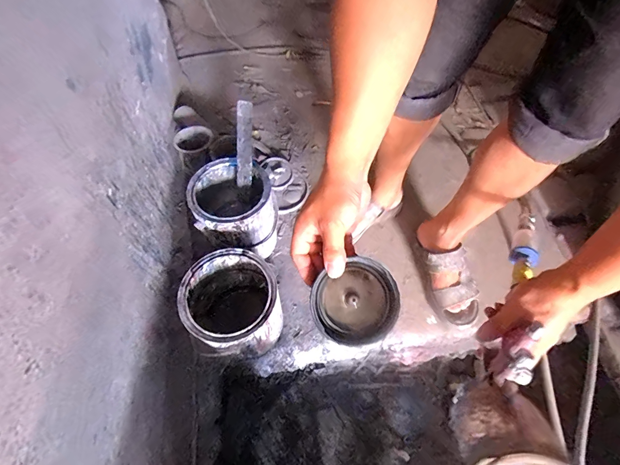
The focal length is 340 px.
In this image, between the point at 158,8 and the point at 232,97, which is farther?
the point at 232,97

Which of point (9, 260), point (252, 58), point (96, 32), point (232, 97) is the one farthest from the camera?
point (252, 58)

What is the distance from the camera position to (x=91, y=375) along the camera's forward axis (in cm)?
42.7

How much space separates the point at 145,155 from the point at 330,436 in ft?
2.596

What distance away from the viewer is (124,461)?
48.1 centimetres

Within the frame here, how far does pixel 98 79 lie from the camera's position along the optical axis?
0.568 m

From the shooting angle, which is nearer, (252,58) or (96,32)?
(96,32)

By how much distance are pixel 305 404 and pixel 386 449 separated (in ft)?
0.726

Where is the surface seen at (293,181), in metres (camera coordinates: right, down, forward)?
(-0.045, -0.141, 0.944)

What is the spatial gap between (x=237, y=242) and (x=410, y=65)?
475 mm

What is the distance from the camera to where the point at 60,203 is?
39.6cm

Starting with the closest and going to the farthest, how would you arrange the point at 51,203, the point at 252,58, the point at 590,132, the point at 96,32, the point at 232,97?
the point at 51,203 → the point at 590,132 → the point at 96,32 → the point at 232,97 → the point at 252,58

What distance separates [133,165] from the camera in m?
0.642

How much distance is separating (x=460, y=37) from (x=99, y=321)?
0.634 meters

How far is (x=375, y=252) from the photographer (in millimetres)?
895

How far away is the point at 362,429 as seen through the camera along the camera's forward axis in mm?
848

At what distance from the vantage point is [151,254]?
686 millimetres

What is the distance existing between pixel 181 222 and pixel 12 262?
22.56 inches

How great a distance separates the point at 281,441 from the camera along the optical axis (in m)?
0.839

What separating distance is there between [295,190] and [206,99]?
47.9 cm

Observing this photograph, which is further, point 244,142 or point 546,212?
point 546,212

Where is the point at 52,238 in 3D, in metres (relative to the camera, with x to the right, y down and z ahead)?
(-0.288, 0.007, 0.378)

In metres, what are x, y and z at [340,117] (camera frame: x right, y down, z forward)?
(0.032, -0.122, 0.357)
